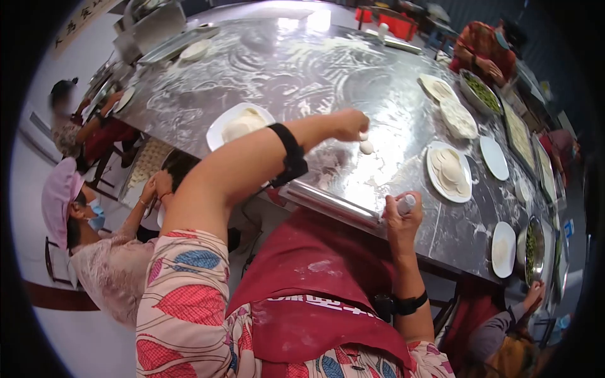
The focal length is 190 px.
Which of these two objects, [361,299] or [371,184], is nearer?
[361,299]

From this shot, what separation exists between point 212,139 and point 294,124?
0.297m

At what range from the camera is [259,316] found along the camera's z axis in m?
0.218

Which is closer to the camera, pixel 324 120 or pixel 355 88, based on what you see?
pixel 324 120

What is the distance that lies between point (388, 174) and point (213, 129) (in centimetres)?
47.5

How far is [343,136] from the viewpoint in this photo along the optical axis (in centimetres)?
32.8

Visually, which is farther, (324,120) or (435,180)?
(435,180)

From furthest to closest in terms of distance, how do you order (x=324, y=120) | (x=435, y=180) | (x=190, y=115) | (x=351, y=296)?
(x=190, y=115) → (x=435, y=180) → (x=351, y=296) → (x=324, y=120)

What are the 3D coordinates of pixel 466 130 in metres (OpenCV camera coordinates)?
(0.526, -0.211, 0.442)

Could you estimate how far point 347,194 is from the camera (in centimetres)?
42.8

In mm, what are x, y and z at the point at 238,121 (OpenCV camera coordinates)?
(-175, -191, 458)

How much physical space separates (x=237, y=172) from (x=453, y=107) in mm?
718

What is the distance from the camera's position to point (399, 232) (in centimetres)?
31.1

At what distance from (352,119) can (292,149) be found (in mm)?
138

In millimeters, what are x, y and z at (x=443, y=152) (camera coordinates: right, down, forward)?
(402, -125, 447)

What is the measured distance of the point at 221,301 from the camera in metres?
0.146

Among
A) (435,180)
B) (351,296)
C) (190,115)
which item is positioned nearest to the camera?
(351,296)

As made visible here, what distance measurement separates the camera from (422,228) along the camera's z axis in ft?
1.321

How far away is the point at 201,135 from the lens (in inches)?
18.91

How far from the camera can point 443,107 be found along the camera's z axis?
46.4 cm

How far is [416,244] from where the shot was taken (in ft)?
1.275

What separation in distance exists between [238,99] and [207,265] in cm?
53.8

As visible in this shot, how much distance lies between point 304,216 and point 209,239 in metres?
0.322
